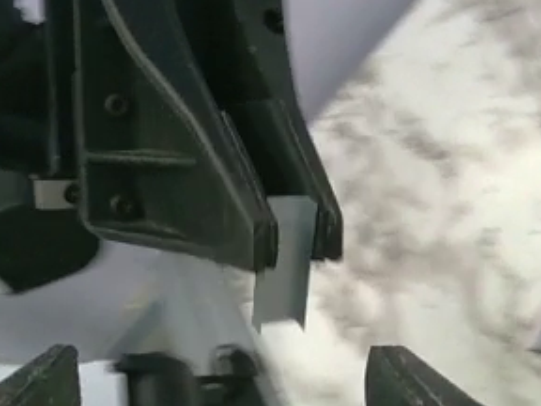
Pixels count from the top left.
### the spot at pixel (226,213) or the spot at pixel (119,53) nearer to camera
the spot at pixel (226,213)

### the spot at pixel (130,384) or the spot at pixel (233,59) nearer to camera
the spot at pixel (233,59)

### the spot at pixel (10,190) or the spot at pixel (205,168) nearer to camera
the spot at pixel (205,168)

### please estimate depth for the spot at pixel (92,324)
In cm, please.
85.5 cm

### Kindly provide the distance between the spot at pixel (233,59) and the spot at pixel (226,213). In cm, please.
5.8 cm

